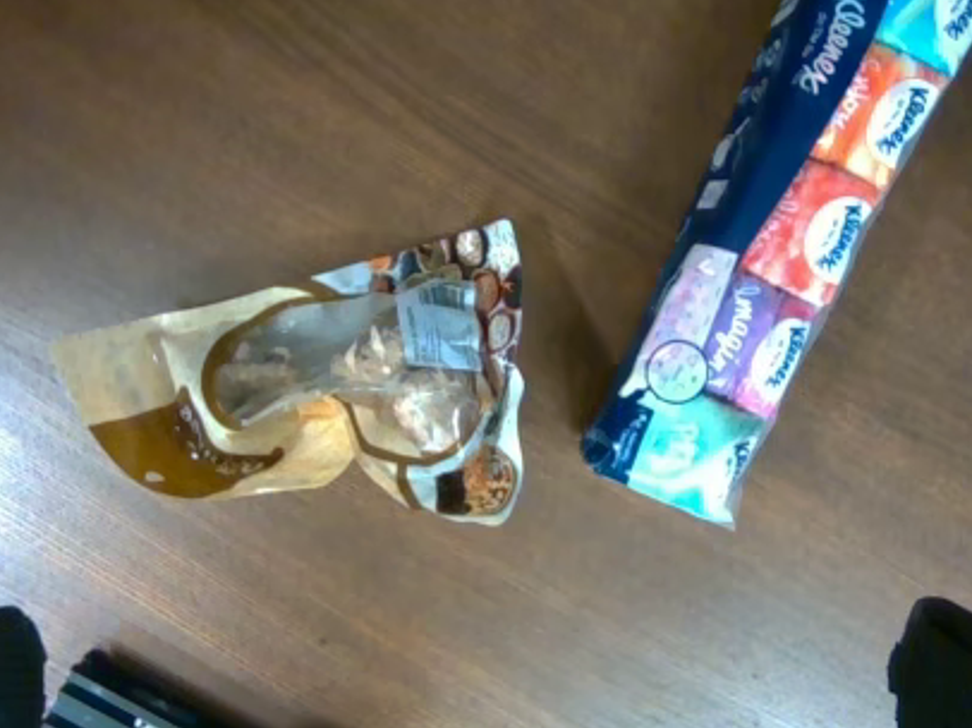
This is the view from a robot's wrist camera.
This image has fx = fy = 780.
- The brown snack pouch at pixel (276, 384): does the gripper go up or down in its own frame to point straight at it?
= down
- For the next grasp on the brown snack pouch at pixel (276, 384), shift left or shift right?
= left
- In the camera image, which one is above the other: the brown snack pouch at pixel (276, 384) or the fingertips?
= the brown snack pouch at pixel (276, 384)
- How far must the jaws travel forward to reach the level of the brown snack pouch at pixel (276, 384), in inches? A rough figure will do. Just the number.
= 10
